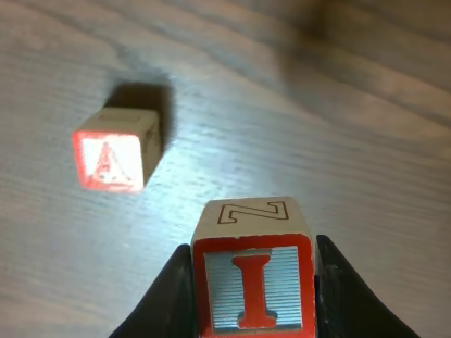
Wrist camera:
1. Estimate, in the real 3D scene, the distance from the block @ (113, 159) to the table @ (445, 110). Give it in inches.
6.2 inches.
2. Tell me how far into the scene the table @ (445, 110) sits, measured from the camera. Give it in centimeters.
16.8 centimeters.
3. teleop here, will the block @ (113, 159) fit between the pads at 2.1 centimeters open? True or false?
False.
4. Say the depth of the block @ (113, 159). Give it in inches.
6.1 inches.
